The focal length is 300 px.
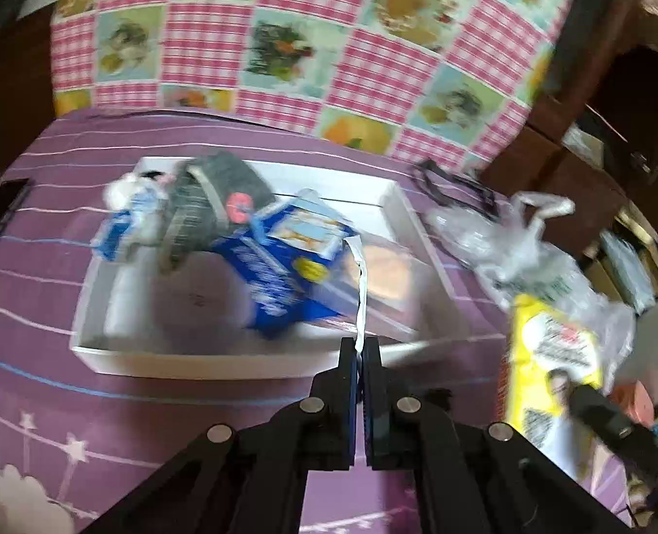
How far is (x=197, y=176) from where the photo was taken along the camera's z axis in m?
0.193

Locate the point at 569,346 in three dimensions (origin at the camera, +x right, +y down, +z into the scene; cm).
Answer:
(13.0, 4.4, 11.9)

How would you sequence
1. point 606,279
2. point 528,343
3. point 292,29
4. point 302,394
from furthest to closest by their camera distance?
point 606,279
point 292,29
point 302,394
point 528,343

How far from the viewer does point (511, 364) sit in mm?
118

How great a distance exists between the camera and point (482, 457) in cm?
5.7

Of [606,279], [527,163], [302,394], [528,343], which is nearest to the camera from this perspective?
[528,343]

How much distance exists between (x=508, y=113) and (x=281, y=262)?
1.340 feet

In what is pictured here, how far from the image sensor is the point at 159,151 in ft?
1.004

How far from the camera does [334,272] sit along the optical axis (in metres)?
0.208

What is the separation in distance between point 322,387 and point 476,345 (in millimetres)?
210

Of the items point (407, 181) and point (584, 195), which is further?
point (584, 195)

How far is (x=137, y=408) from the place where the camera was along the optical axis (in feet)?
0.472

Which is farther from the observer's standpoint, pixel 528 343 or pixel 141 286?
pixel 141 286

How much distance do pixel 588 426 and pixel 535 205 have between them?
0.231m

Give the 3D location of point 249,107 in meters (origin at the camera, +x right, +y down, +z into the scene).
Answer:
(-0.117, -0.225, 0.371)

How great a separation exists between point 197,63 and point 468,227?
0.402 meters

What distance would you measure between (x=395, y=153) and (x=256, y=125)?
8.63 inches

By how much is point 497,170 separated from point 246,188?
44.9 centimetres

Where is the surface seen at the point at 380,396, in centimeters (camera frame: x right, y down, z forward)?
(1.5, 3.9, 8.2)

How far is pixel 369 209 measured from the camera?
330 mm

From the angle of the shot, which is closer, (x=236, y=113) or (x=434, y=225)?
(x=434, y=225)

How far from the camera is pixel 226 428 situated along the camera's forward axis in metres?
0.068

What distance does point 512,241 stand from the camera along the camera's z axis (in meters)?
0.259
